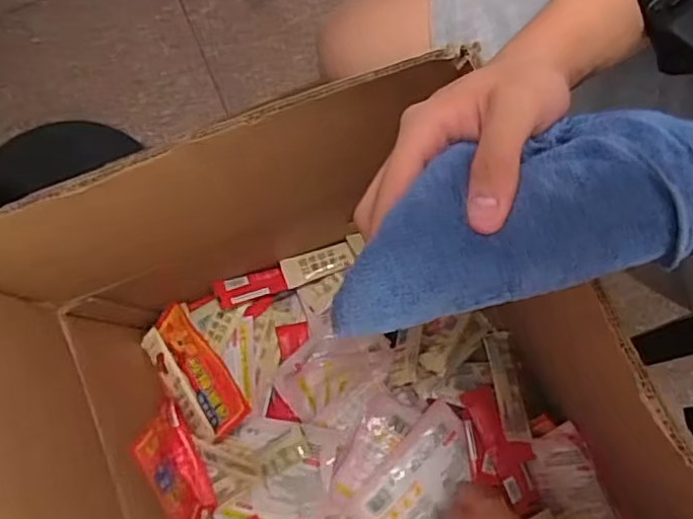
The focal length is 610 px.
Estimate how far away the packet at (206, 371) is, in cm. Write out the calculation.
Edges: (159, 315), (235, 429)
Real size ≈ 14.4 cm
Size in the image = sqrt((235 - 159)^2 + (429 - 315)^2) = 137 px
Distance from the camera = focal length * real size / size in the image = 610 * 14.4 / 137 = 64.1 cm
